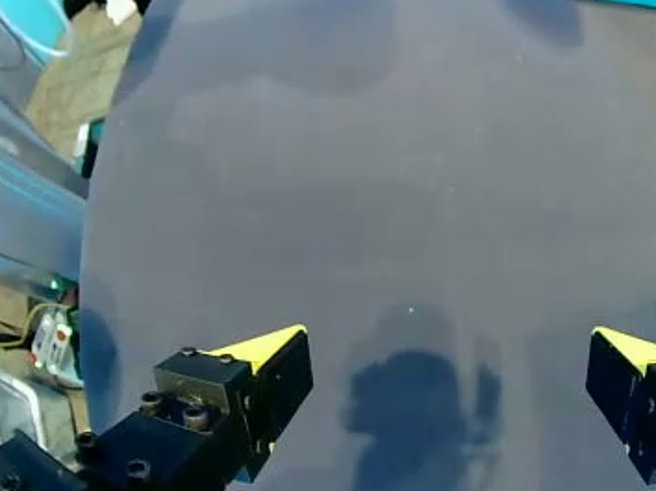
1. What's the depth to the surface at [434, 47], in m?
That's 0.385 metres.
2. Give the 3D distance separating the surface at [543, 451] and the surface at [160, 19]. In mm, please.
Around 730 millimetres.
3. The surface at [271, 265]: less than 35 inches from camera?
yes
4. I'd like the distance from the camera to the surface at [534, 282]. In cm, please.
I'd say 31.3 centimetres.
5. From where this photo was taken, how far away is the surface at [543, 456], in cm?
I'd say 27.8 centimetres.
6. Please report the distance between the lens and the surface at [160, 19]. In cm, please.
The depth is 49.8 centimetres.
